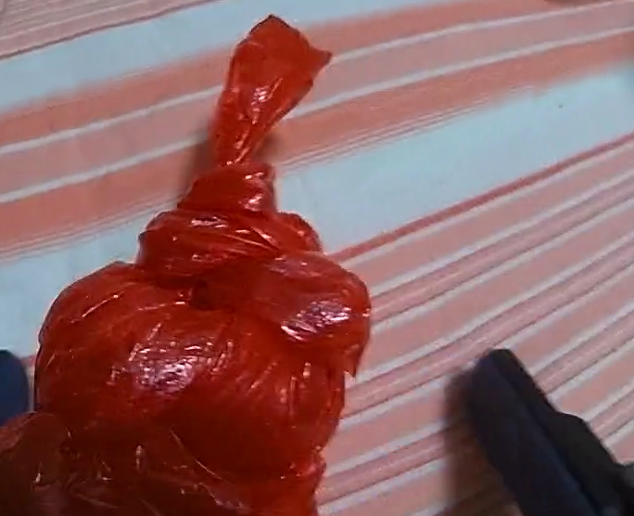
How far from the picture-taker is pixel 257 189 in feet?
0.348

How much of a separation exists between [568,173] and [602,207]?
1.4cm

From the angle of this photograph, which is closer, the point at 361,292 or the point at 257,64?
the point at 361,292

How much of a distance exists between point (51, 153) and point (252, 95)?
6.0 centimetres

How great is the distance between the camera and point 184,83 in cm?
15.7

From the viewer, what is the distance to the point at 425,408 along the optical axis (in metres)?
0.113

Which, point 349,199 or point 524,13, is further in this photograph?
point 524,13

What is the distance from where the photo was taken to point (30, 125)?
14.3cm

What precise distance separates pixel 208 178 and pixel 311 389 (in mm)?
46

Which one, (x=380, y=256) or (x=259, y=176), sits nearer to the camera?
(x=259, y=176)

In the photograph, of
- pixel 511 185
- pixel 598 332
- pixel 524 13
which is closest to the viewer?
pixel 598 332

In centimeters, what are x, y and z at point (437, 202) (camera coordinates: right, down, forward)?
(3.0, -1.3, 14.1)

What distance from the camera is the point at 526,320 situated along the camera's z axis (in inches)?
4.96

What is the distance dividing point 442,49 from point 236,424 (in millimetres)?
145

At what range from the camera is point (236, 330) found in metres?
0.085

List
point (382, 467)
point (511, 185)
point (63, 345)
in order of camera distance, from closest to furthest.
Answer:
point (63, 345)
point (382, 467)
point (511, 185)

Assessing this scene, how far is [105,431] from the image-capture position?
7.3 centimetres

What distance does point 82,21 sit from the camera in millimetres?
169

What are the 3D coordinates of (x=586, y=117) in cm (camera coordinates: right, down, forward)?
(8.8, -4.3, 16.7)

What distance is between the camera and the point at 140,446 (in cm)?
7.3

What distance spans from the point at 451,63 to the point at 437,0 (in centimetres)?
3.7

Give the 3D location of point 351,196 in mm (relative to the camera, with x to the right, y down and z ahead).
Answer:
(9, -15, 140)
